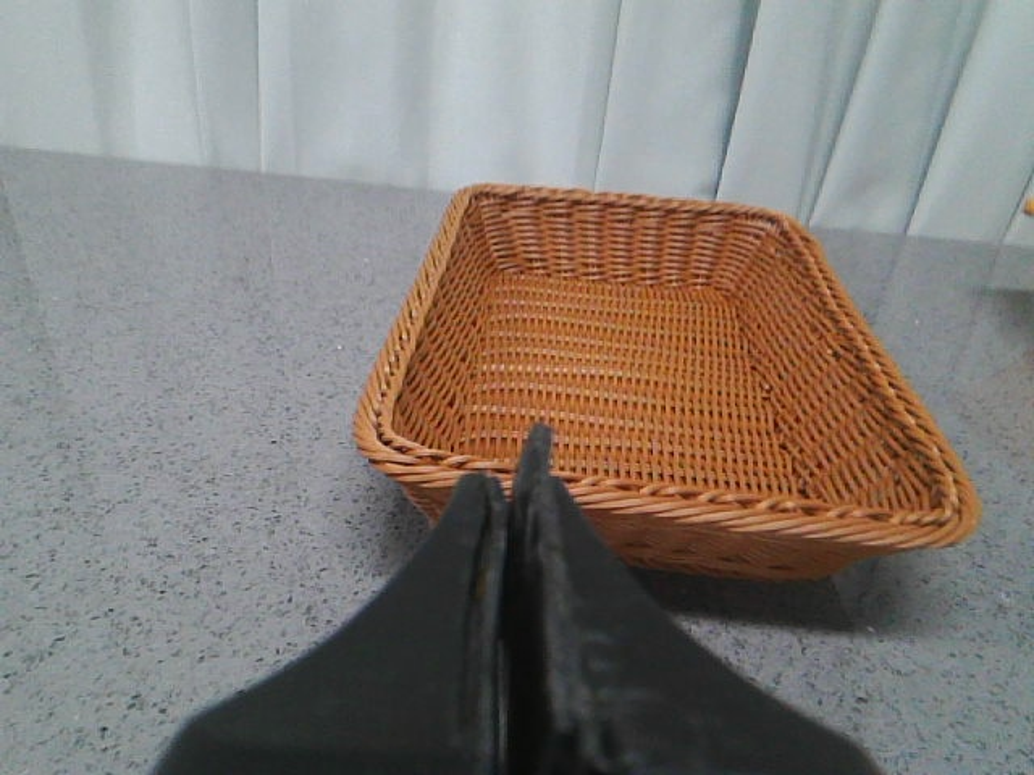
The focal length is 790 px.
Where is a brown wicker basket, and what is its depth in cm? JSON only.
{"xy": [648, 362], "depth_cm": 47.9}
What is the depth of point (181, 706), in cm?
27.2
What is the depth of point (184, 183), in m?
0.71
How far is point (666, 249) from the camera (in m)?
0.57
